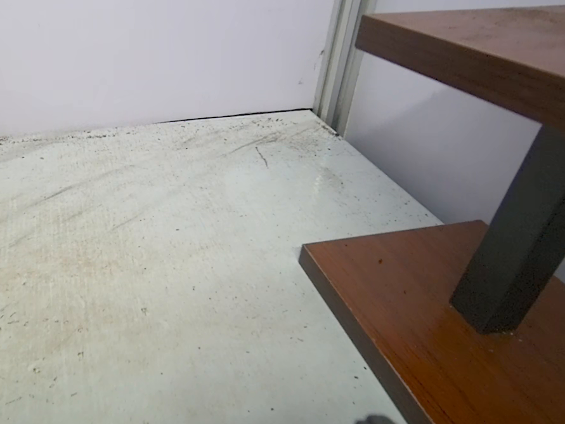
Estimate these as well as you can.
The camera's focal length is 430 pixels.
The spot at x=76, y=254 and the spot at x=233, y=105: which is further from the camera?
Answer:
The spot at x=233, y=105.
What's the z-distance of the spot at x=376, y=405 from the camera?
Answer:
256 mm.
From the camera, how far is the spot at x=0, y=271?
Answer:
256 mm.
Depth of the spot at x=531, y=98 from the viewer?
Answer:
193 mm.
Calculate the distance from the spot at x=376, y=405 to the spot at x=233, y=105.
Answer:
345 mm.
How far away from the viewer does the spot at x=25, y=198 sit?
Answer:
320 mm.
